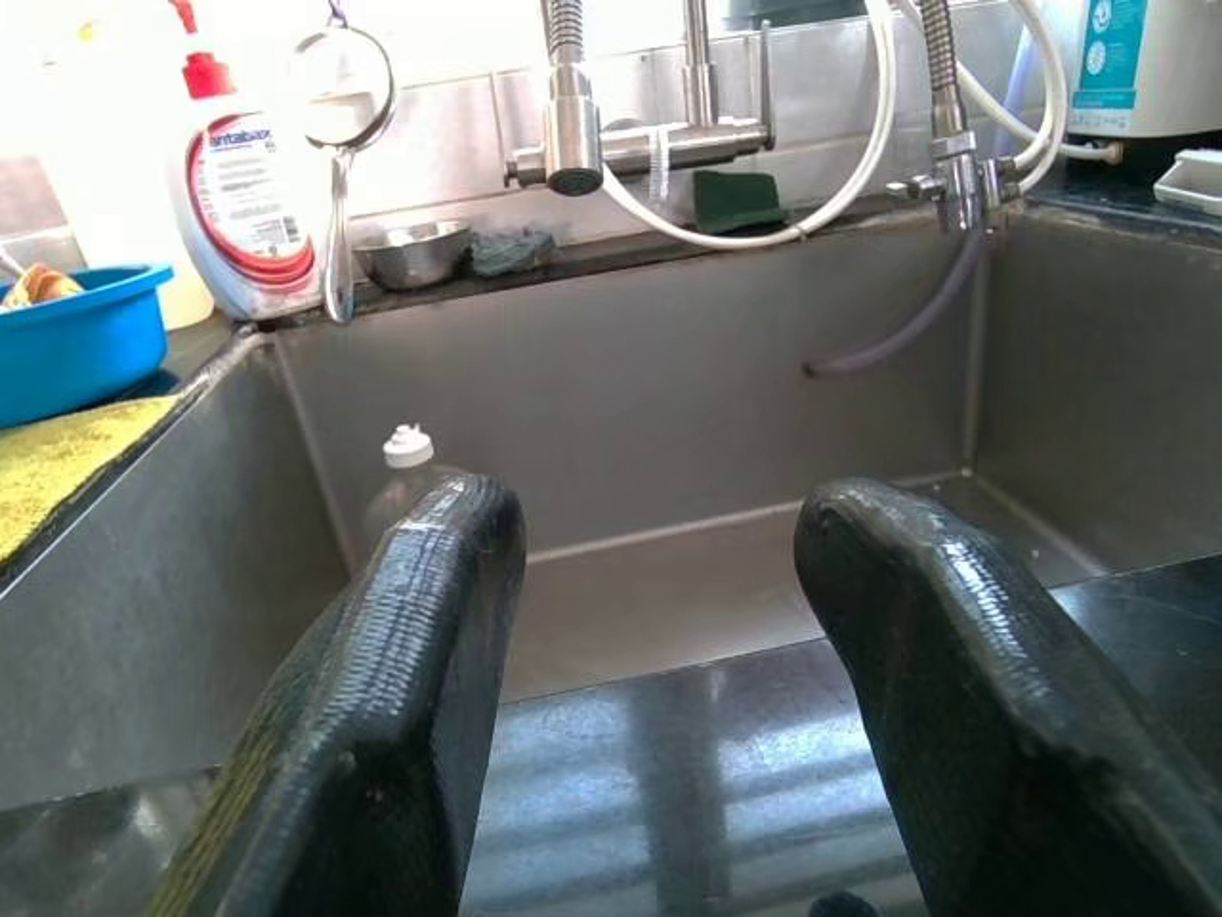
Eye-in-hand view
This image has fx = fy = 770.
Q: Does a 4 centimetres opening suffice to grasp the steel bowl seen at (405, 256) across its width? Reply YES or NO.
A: NO.
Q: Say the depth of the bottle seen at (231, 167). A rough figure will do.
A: 47 centimetres.
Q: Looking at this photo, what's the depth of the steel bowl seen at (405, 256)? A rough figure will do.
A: 51 centimetres.
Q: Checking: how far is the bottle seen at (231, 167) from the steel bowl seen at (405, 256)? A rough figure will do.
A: 11 centimetres.
